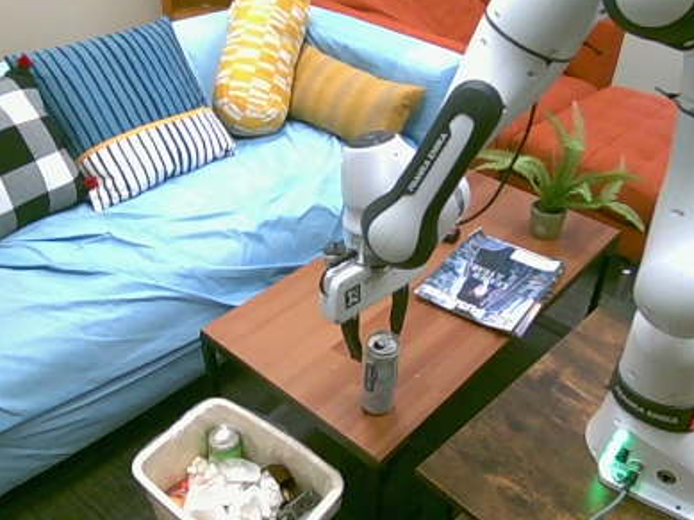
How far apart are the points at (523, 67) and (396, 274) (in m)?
0.41
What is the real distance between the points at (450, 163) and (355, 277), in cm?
26.7
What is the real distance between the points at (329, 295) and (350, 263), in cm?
5.5
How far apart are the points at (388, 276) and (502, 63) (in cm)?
39.3
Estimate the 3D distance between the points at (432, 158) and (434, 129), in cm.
3.2
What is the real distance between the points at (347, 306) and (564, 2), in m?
0.49
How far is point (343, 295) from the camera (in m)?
0.99
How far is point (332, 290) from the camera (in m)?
0.98
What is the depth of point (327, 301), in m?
1.00
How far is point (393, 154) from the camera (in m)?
0.93
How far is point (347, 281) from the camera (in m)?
0.99
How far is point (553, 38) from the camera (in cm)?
72.5
